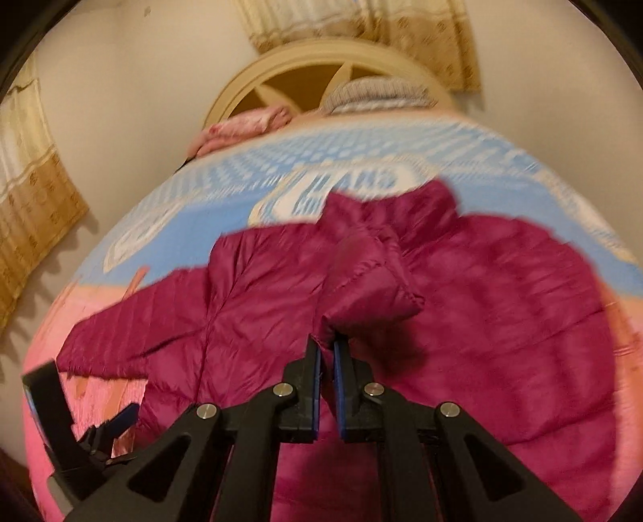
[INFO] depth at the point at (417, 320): 19.2 centimeters
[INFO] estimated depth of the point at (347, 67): 110.2 centimeters
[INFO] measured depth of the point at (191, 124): 146.9 centimeters
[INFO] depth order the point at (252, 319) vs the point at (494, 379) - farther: the point at (252, 319)
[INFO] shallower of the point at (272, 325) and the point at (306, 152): the point at (272, 325)
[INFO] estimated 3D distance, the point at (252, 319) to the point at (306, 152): 57.4 centimeters
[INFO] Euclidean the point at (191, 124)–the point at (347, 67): 125.0 centimeters
